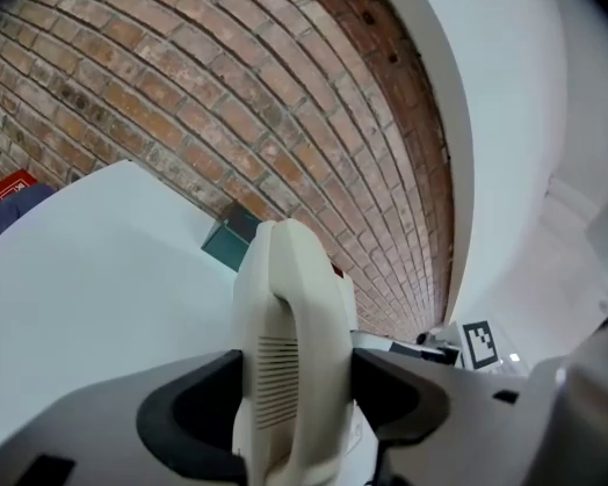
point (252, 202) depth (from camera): 439 millimetres
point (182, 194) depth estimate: 368 millimetres
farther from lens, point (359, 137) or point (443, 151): point (443, 151)
